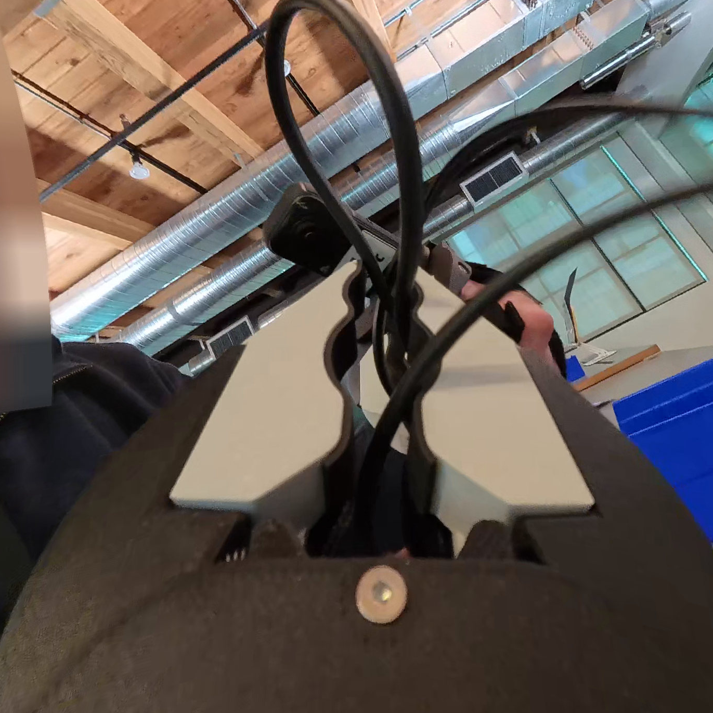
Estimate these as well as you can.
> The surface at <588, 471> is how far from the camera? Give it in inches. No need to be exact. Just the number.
3
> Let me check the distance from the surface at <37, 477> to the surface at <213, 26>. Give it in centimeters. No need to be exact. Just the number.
302
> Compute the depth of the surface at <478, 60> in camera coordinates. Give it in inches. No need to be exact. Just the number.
104
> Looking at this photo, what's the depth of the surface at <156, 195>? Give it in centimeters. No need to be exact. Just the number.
349
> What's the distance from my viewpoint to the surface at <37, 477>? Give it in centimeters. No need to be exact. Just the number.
29
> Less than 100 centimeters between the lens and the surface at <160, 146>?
No.
